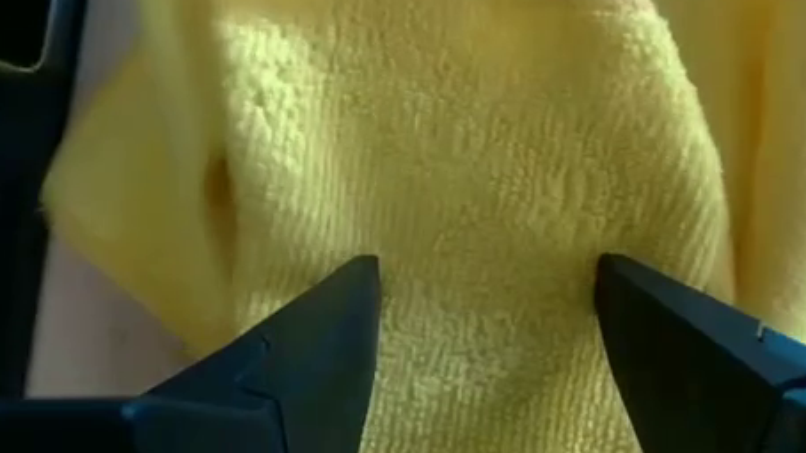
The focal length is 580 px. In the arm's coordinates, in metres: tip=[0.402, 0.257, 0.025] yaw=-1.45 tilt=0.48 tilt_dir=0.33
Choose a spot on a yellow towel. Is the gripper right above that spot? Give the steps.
Yellow towel: at (492, 70)
Where the gripper would land: (497, 278)
Error right in the picture ~ -0.001 m
Error up in the picture ~ 0.037 m
Picture right, in the arm's axes = (cos(yaw), sin(yaw)) = (cos(-1.45), sin(-1.45)) = (0.121, -0.993)
Picture up, in the arm's axes = (-sin(yaw), cos(yaw)) = (0.993, 0.121)
Move = error right * picture right + error up * picture up = -0.001 * (0.121, -0.993) + 0.037 * (0.993, 0.121) = (0.037, 0.005) m
New position = tip + move = (0.402, 0.257) + (0.037, 0.005) = (0.439, 0.262) m
Length of the move = sqrt(0.037**2 + 0.005**2) = 0.037 m
Lined up (within 0.02 m)? 0.037 >= 0.02, so no
